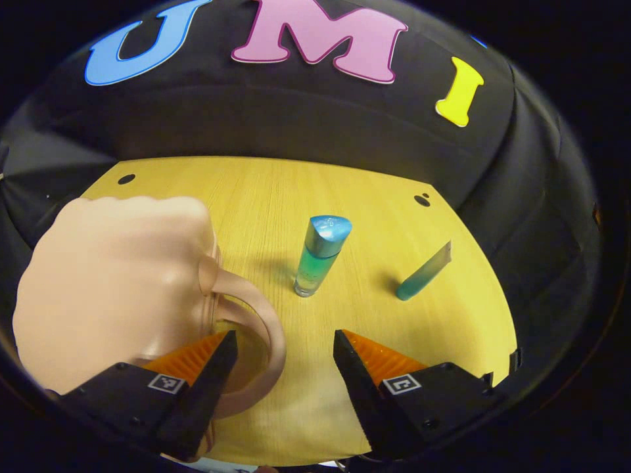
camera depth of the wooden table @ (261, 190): 45.3 centimetres.
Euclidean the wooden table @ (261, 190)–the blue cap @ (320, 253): 30.6 centimetres.
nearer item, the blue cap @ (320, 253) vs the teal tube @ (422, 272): The blue cap.
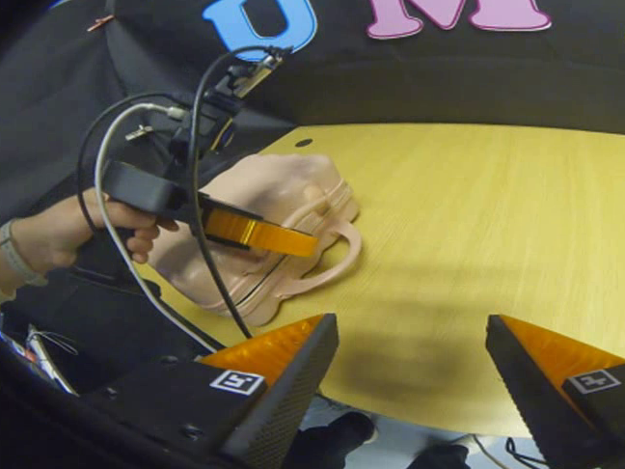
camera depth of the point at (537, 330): 9.7 centimetres.
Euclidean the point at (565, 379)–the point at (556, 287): 27.3 centimetres.
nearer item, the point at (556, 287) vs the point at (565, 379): The point at (565, 379).
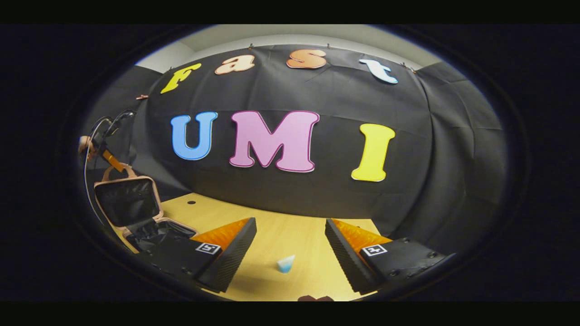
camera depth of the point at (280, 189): 61.3 centimetres.
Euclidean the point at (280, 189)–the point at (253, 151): 22.7 centimetres.
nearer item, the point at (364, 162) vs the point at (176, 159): The point at (364, 162).
